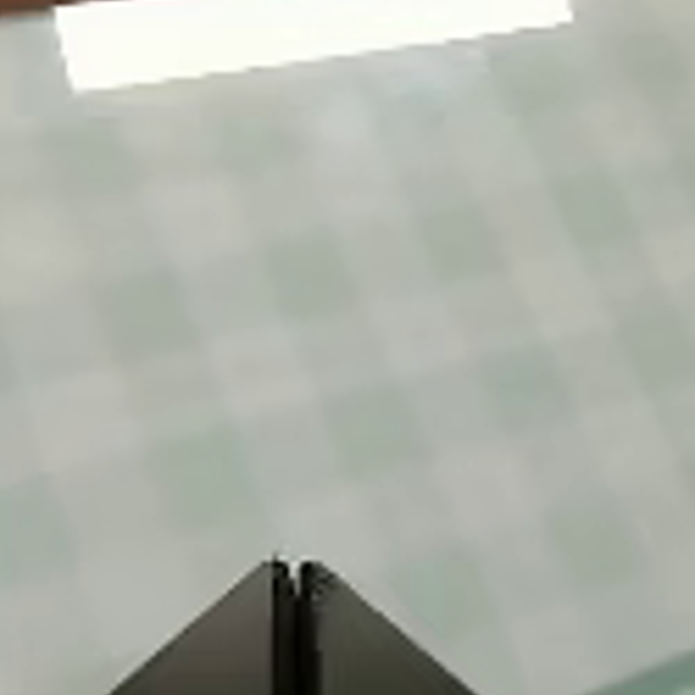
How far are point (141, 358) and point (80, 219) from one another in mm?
63

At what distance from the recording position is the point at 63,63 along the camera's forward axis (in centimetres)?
56.1

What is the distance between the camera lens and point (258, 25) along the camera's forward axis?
0.60 metres

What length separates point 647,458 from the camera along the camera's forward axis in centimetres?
58.3

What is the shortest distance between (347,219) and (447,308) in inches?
2.27

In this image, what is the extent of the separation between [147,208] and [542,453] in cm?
19.4

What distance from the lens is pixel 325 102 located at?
1.964 feet

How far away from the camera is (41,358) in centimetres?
50.9

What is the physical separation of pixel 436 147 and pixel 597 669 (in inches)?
9.46

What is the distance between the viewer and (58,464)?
0.50 meters

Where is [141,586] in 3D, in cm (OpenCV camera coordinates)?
(-7.6, 8.8, 48.9)

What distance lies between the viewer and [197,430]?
0.52m

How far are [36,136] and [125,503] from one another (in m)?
0.16

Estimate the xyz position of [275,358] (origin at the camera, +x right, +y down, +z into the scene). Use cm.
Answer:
(-2.9, 0.5, 54.3)

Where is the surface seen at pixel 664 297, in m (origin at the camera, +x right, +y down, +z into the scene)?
(0.146, -0.023, 0.620)

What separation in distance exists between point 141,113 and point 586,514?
252 mm

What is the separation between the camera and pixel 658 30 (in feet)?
2.24

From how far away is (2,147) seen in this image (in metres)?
0.54
